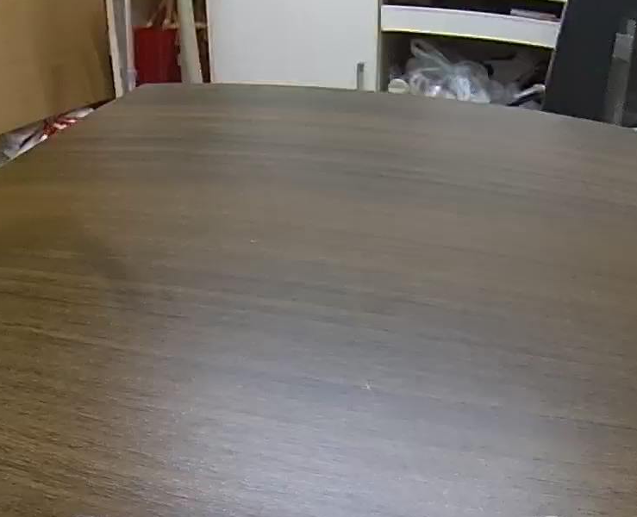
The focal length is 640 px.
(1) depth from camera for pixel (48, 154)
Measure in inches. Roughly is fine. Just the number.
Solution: 16
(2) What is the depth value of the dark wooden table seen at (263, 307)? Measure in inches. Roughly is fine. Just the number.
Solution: 9
